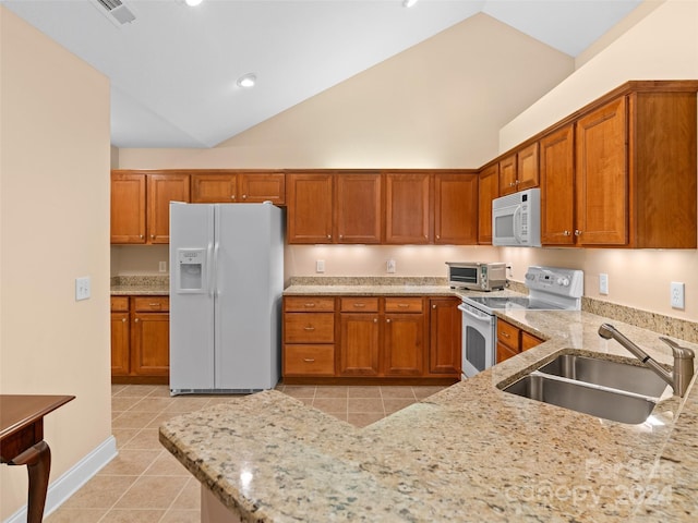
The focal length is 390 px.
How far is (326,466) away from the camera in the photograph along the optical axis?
64cm

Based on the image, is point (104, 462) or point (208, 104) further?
point (208, 104)

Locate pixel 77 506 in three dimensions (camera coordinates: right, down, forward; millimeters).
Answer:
(-1445, 1306, 2059)

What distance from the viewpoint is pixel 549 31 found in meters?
3.92

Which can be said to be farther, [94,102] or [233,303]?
[233,303]

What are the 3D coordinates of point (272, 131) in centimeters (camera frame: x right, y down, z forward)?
(-87, -147, 437)

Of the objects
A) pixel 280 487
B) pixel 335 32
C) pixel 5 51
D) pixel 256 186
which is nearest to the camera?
pixel 280 487

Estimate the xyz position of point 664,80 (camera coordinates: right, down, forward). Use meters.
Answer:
(1.64, -0.94, 2.01)

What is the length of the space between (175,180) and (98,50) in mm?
1925

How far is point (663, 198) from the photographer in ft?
6.17

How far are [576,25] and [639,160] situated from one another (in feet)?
8.49

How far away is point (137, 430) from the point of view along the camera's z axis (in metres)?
2.90

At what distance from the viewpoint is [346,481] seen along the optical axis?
1.94 ft

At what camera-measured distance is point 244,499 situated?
1.82 feet

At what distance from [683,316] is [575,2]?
2.93 meters

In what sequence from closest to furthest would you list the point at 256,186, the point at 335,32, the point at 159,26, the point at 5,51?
1. the point at 5,51
2. the point at 159,26
3. the point at 335,32
4. the point at 256,186

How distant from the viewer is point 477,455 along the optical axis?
734 millimetres

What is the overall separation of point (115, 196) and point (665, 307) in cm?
469

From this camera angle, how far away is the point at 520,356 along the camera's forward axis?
5.30 ft

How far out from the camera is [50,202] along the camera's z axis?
1.96 m

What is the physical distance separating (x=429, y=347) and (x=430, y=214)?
1368 mm

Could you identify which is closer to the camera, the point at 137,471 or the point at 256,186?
the point at 137,471

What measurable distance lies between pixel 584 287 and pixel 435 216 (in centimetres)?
163
